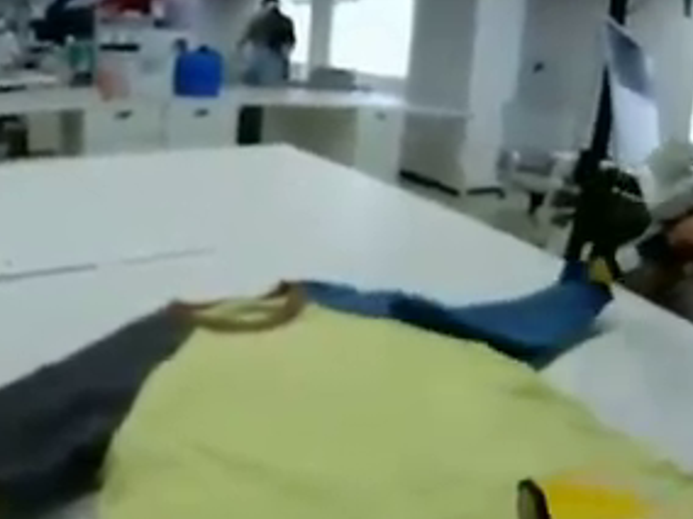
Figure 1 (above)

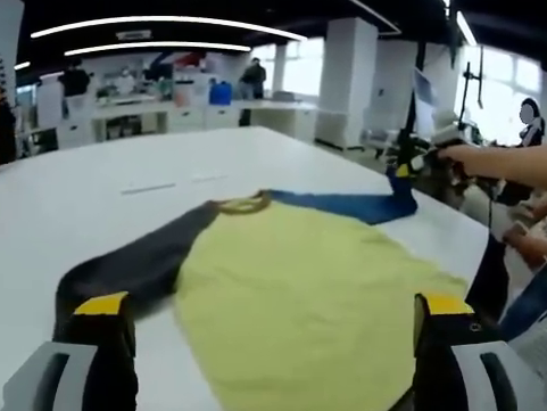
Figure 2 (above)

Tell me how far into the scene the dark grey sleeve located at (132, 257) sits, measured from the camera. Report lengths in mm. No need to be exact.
Approximately 293 millimeters
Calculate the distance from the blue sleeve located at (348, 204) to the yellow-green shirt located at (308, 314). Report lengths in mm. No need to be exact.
Approximately 305 millimeters
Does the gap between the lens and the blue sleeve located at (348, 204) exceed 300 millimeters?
Yep
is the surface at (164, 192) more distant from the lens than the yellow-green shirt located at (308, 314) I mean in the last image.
Yep
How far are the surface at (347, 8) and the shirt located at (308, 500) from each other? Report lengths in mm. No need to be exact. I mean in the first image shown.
Approximately 5632 millimeters
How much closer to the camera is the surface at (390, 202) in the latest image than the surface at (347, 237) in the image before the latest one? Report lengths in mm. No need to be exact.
175 millimeters
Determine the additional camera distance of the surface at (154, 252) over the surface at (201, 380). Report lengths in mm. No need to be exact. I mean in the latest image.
Approximately 145 millimeters
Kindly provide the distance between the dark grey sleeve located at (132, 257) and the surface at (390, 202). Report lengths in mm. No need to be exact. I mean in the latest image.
Approximately 542 millimeters
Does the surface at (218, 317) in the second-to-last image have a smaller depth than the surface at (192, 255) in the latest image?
Nope
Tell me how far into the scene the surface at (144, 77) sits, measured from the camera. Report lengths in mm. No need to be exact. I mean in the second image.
Approximately 4338 millimeters
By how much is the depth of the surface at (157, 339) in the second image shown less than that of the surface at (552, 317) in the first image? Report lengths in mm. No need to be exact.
317 millimeters
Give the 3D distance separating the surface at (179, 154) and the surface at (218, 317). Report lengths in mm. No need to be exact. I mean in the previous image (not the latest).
Approximately 759 millimeters
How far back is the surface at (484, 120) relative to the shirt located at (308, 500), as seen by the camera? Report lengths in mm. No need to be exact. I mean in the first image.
Approximately 3700 millimeters
